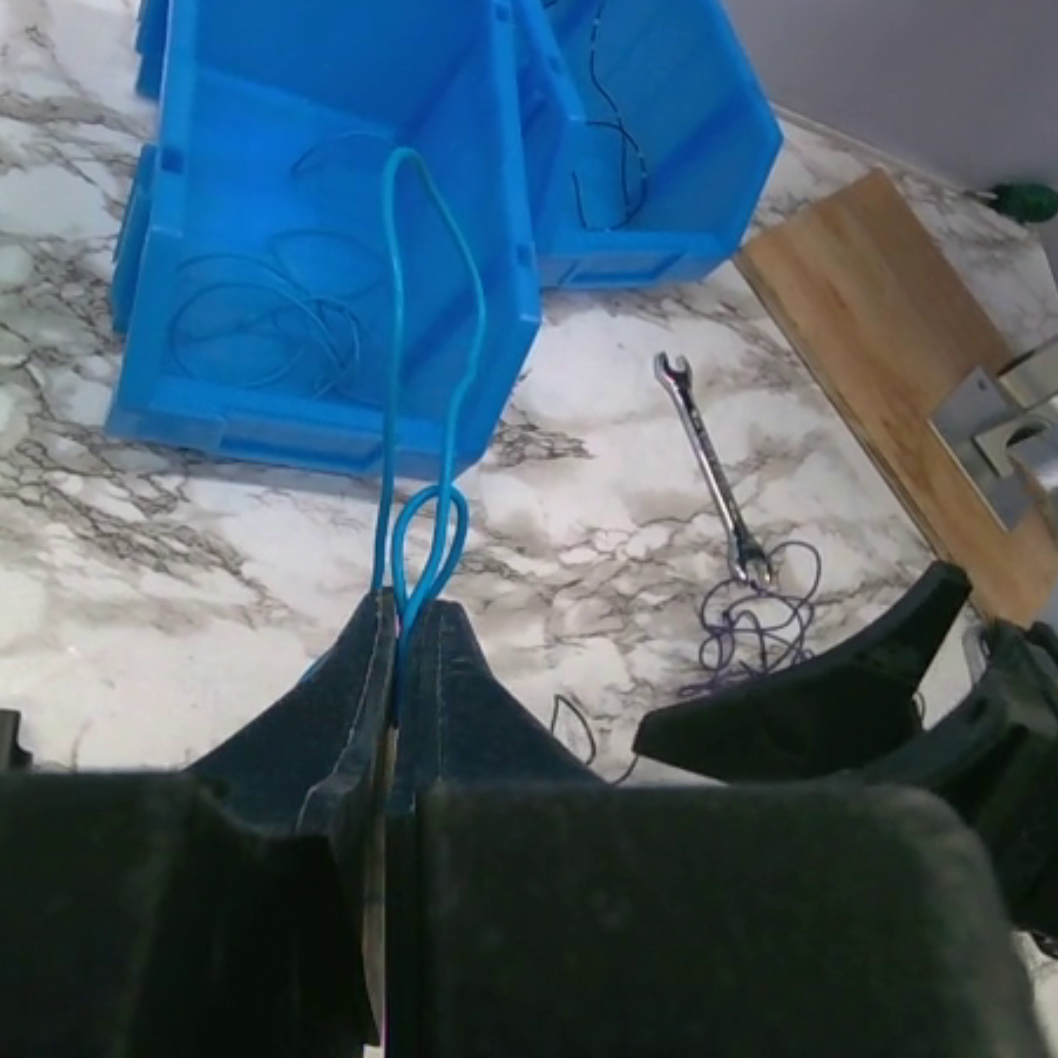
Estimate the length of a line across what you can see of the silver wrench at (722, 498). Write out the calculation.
Real size: about 14.9 cm
Endpoints: (665, 354), (759, 589)
Size in pixels = sqrt((759 - 665)^2 + (589 - 354)^2) = 253 px
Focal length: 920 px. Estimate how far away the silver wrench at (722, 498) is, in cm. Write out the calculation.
Distance = focal length * real size / size in pixels = 920 * 14.9 / 253 = 54.2 cm
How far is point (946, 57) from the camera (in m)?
0.694
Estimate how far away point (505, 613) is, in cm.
44.2
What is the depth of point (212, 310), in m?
0.420
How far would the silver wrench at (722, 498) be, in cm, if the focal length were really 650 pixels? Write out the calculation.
Distance = focal length * real size / size in pixels = 650 * 14.9 / 253 = 38.3 cm
